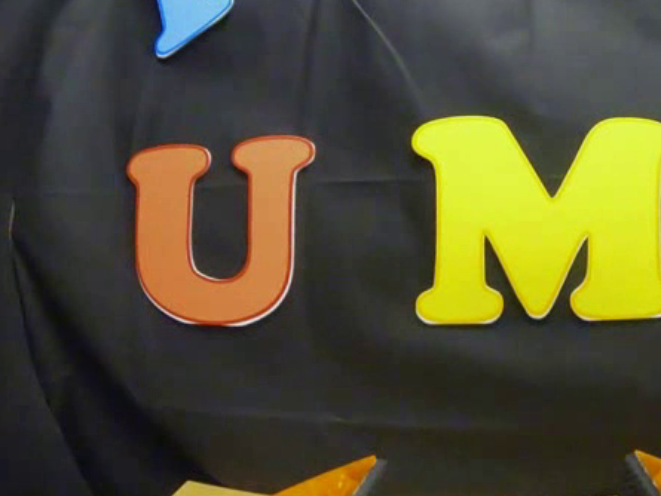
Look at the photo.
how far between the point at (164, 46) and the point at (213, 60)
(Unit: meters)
Approx. 0.115 m

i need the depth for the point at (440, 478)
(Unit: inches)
Approx. 21.5 in

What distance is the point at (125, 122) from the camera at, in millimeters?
Approx. 687 mm

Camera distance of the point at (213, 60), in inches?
Approx. 24.8 in

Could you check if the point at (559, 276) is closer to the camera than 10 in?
No

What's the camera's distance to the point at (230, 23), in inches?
Approx. 24.4 in

